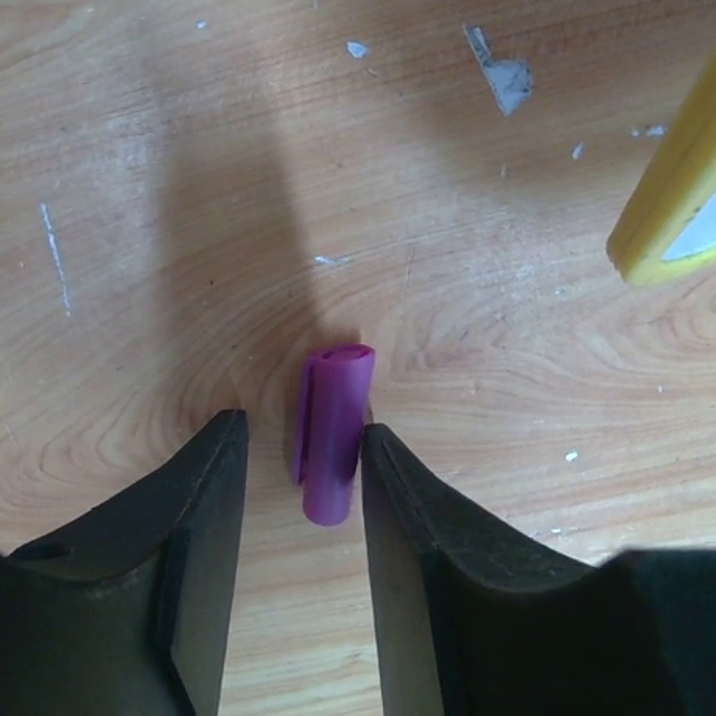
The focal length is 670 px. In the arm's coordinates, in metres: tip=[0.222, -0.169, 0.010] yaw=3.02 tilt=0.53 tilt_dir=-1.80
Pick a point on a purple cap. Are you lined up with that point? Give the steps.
Purple cap: pixel (336, 369)
Spot straight below the gripper: (303, 432)
Error right in the picture ≈ 0.007 m
Error up in the picture ≈ 0.018 m
Picture right, in the arm's axes = (cos(yaw), sin(yaw)) = (cos(3.02), sin(3.02)) = (-0.993, 0.121)
Picture up, in the arm's axes = (-sin(yaw), cos(yaw)) = (-0.121, -0.993)
Move = error right · picture right + error up · picture up = 0.007 · (-0.993, 0.121) + 0.018 · (-0.121, -0.993) = (-0.009, -0.017) m
Goal = tip + move = (0.222, -0.169) + (-0.009, -0.017) = (0.213, -0.186) m
Length of the move = √((-0.009)² + (-0.017)²) = 0.019 m
Lined up (within 0.02 m)? 0.019 < 0.02, so yes
